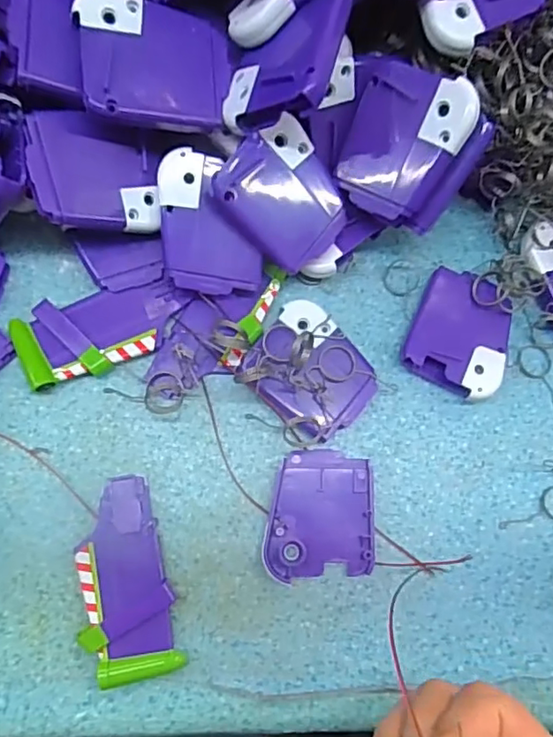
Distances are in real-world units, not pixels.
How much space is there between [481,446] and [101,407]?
19.3 centimetres

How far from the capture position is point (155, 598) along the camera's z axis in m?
0.259

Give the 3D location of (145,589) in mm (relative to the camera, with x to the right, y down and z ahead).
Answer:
(-60, 101, 260)

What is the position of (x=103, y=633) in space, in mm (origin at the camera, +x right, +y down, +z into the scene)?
(-77, 118, 254)

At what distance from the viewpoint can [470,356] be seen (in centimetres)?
29.2

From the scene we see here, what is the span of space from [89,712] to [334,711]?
11.2 cm

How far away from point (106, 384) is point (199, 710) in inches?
6.31

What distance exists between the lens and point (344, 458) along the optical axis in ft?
0.942

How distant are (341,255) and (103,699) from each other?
238mm

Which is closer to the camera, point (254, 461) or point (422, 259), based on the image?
point (254, 461)

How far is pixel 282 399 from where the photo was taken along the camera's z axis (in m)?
0.284

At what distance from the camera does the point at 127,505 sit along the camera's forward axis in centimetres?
27.1

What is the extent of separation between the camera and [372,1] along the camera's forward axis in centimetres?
29.9

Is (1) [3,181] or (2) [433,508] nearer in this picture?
(1) [3,181]

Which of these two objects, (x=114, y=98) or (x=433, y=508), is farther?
(x=433, y=508)

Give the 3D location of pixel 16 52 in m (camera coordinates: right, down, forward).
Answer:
(-0.104, -0.126, 0.247)

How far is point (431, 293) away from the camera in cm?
30.1

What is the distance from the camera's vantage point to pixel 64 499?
0.274 metres

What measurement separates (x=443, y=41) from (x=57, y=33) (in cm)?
16.1

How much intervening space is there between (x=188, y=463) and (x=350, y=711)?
0.141 m

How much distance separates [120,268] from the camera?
29.2cm
